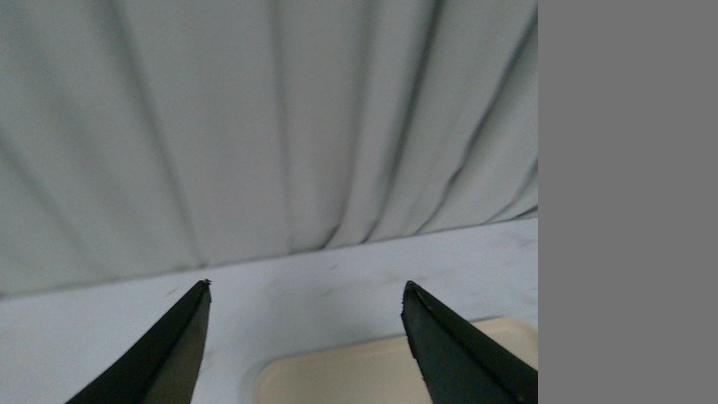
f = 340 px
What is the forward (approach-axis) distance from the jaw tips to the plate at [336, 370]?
13.7 cm.
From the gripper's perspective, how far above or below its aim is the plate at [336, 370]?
Down: 25.1 cm.
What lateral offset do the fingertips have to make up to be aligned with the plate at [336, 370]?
Right: 6.2 cm.
